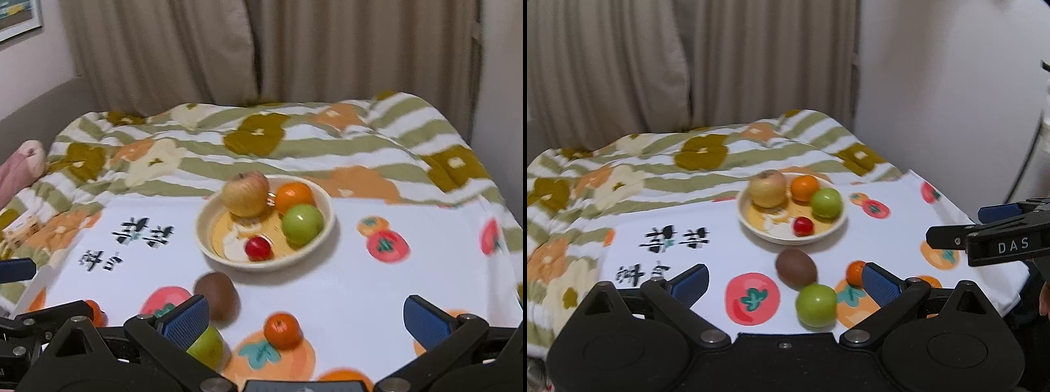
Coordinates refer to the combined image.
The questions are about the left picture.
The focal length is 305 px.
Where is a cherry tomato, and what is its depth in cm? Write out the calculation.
Pixel: (258, 248)
Edges: (245, 252), (270, 245)
Size in the image = √((270 − 245)² + (252 − 245)²) = 26 px
True size ≈ 3.2 cm
Distance from the camera = focal length × true size / size in the image = 305 × 3.2 / 26 = 37.5 cm
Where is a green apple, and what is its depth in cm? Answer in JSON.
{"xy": [302, 224], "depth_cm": 38.0}
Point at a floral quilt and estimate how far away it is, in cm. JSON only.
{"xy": [258, 138], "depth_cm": 104.8}
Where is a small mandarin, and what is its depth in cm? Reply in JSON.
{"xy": [283, 329], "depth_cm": 28.9}
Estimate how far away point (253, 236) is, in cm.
42.8
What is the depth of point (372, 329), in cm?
31.1
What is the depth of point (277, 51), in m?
1.220
